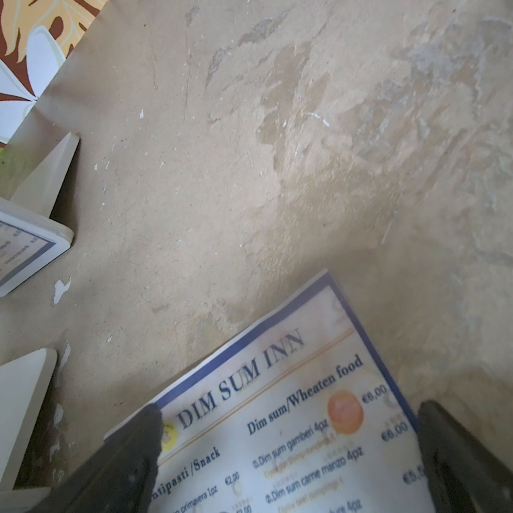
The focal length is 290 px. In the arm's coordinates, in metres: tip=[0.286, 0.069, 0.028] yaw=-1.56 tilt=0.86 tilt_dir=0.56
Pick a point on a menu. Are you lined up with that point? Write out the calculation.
Menu: pixel (289, 419)
Spot straight below the gripper: (323, 404)
Offset right in the image ≈ -0.016 m
Offset up in the image ≈ -0.008 m
Image right, in the arm's axes = (cos(yaw), sin(yaw)) = (cos(-1.56), sin(-1.56)) = (0.011, -1.000)
Image up, in the arm's axes = (-sin(yaw), cos(yaw)) = (1.000, 0.011)
Move = offset right × image right + offset up × image up = -0.016 × (0.011, -1.000) + (-0.008) × (1.000, 0.011) = (-0.008, 0.016) m
Goal = tip + move = (0.286, 0.069) + (-0.008, 0.016) = (0.278, 0.085) m
Distance to move = √((-0.008)² + 0.016²) = 0.018 m
Lined up (within 0.02 m)? 0.018 < 0.02, so yes
